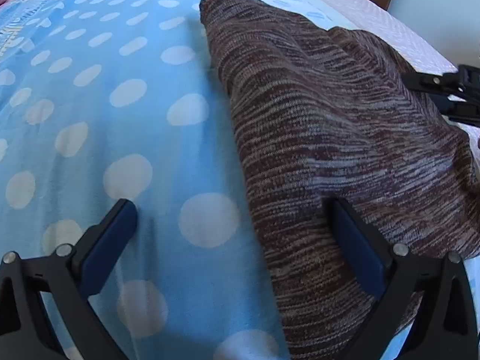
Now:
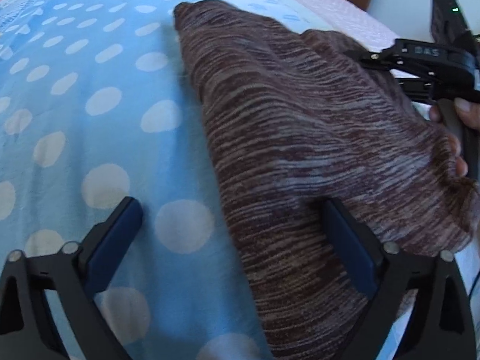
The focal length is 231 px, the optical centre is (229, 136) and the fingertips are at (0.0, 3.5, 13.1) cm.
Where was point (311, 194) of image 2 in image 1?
[332, 195]
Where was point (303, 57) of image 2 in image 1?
[330, 54]
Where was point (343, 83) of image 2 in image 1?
[370, 83]
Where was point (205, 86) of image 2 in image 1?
[233, 80]
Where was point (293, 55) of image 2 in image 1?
[321, 52]
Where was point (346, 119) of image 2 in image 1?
[372, 119]
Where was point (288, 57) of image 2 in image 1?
[316, 54]
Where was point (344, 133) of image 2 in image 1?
[370, 133]
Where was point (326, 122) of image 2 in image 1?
[352, 121]
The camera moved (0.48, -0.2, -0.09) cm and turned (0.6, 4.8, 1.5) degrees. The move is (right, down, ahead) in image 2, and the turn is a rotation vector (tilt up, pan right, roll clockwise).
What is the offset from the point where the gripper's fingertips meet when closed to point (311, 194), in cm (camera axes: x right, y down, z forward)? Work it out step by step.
Match in image 1: (332, 195)
Lens distortion: too large to triangulate
Depth by eye ~ 10.3 cm
Right of the camera ~ 3.9 cm
Down from the camera ~ 2.8 cm
From the fingertips = (right, down, depth) - fingertips = (3.9, 2.8, 10.3) - (0.0, 3.5, 13.1) = (3.9, -0.7, -2.8) cm
Between the fingers? maybe
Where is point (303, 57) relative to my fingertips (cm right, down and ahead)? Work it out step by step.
Match in image 1: (330, 54)
Lens distortion: too large to triangulate
Depth by eye ~ 18.8 cm
Right of the camera ~ 6.5 cm
Down from the camera ~ -7.0 cm
From the fingertips = (right, down, depth) - fingertips = (6.5, -7.0, 18.8) - (0.0, 3.5, 13.1) = (6.5, -10.5, 5.7) cm
Between the fingers? no
